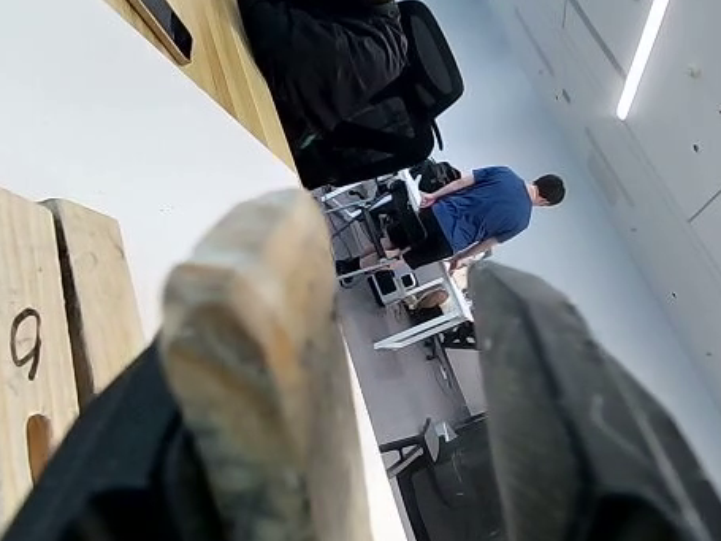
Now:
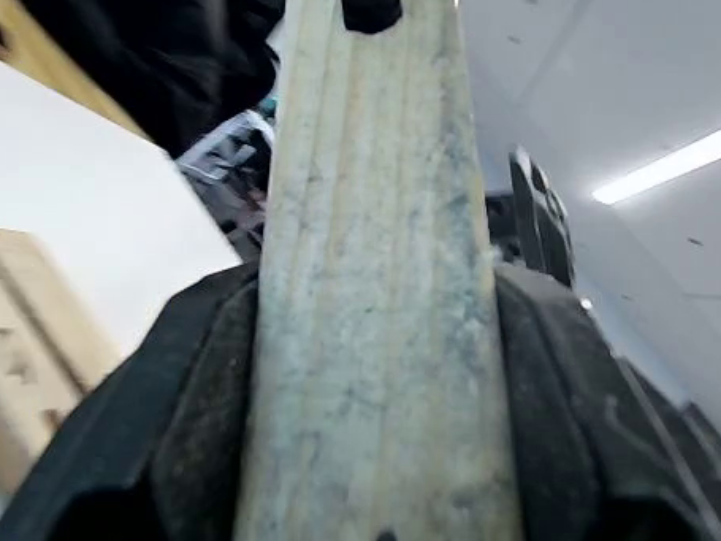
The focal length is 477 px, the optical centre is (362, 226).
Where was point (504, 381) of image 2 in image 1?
on the gripper
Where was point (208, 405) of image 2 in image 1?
on the gripper
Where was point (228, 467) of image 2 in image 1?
on the gripper
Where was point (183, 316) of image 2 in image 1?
on the gripper
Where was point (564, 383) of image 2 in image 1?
on the gripper
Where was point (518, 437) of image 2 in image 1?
on the gripper
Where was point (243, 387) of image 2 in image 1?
on the gripper
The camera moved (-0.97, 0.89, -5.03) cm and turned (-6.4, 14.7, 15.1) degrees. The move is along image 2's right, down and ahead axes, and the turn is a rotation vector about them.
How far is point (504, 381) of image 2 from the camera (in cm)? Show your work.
Match in image 1: it moves with the camera, so can't triangulate
Depth by eye ~ 7.0 cm
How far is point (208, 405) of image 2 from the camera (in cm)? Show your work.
Match in image 1: it moves with the camera, so can't triangulate
Depth by eye ~ 6.1 cm
